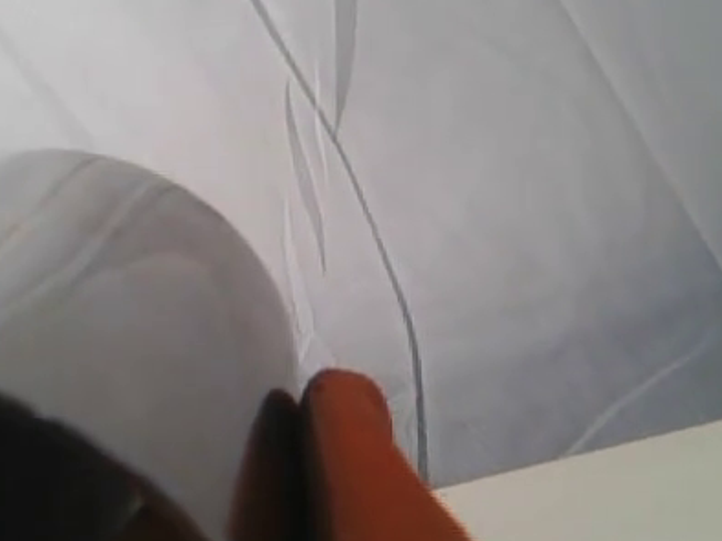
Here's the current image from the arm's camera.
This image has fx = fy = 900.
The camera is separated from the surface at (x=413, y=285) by 0.557 m.
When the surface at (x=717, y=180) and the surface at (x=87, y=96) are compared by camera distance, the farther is the surface at (x=87, y=96).
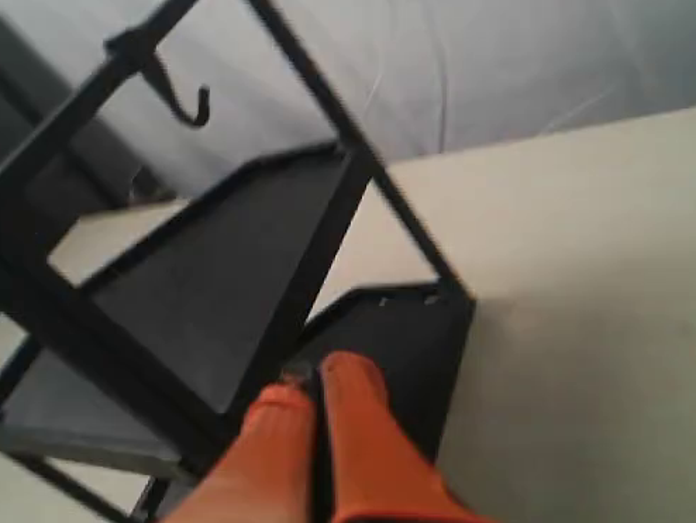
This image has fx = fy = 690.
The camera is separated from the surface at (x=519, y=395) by 0.468 m.
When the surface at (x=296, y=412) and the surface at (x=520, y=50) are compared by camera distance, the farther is the surface at (x=520, y=50).
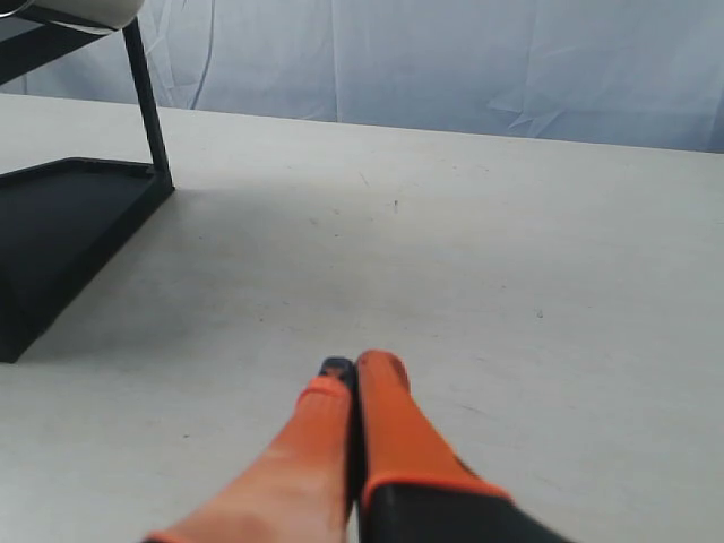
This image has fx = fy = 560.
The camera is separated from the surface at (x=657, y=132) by 0.687 m.
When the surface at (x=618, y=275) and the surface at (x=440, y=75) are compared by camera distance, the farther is the surface at (x=440, y=75).
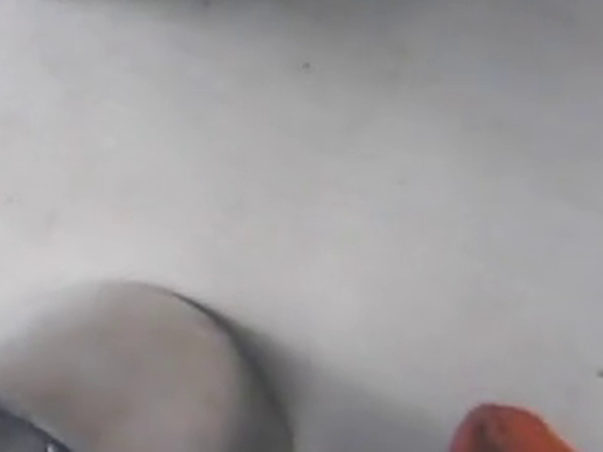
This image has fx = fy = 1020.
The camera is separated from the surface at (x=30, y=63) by 0.214 m.
